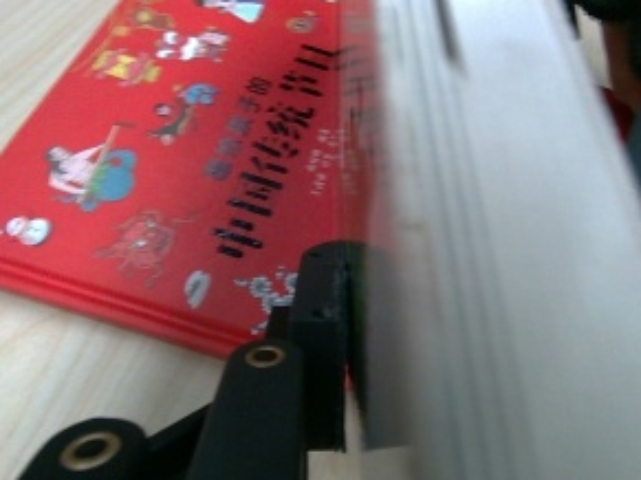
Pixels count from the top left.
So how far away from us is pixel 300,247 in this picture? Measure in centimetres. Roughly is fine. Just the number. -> 17
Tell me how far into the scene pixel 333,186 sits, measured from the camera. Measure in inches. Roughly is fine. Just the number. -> 7
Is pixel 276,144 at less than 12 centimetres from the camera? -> no
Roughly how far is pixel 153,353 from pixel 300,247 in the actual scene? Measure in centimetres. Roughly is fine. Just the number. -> 6
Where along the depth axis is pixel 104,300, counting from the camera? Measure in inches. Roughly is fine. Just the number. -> 6
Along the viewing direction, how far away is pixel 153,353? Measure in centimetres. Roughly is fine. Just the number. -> 16
